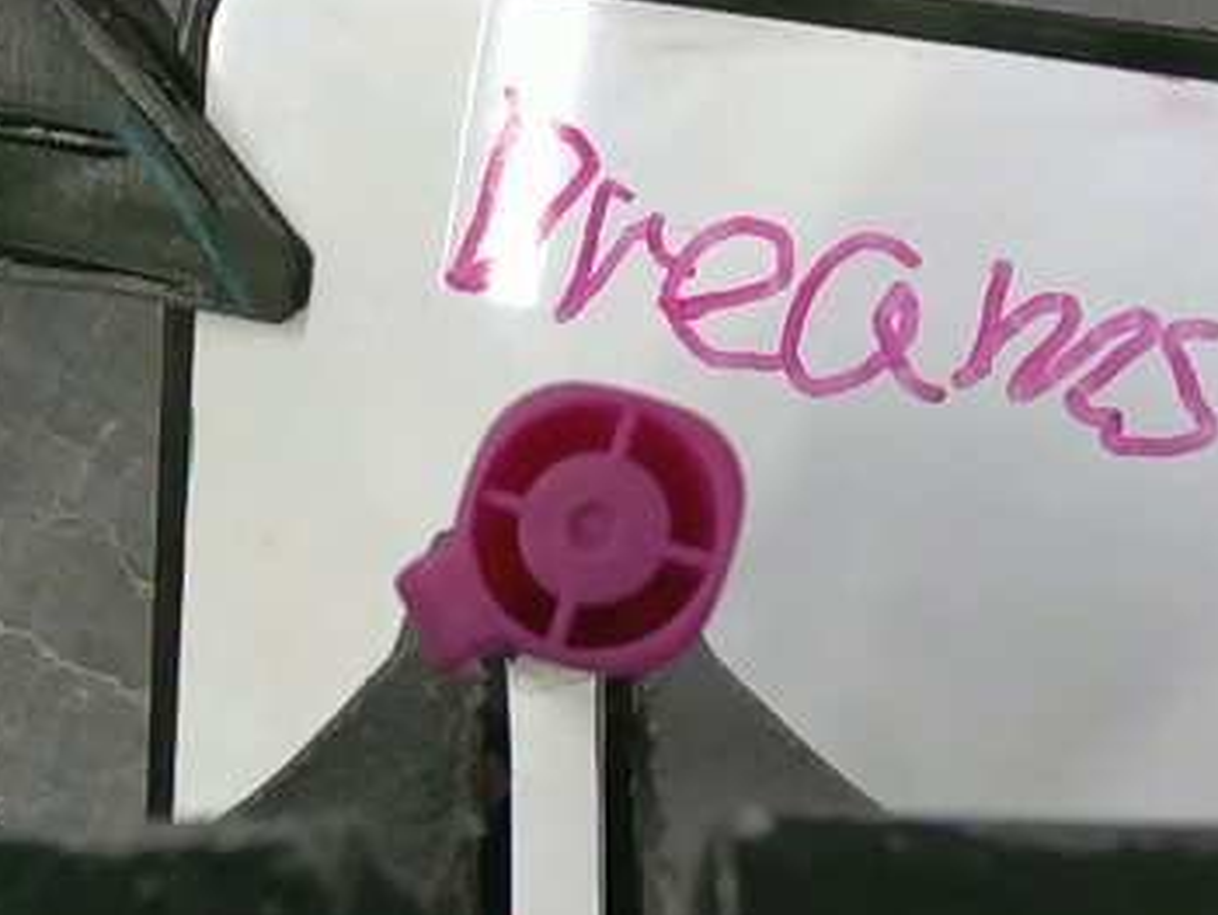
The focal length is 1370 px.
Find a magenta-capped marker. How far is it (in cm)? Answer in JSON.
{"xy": [582, 561], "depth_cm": 7.9}
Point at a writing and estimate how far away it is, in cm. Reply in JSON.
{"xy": [544, 179], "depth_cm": 19.8}
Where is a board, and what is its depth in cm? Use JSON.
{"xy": [1209, 408], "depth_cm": 17.2}
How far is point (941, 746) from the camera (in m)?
0.20
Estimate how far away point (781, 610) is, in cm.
19.9
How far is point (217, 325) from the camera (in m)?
0.22
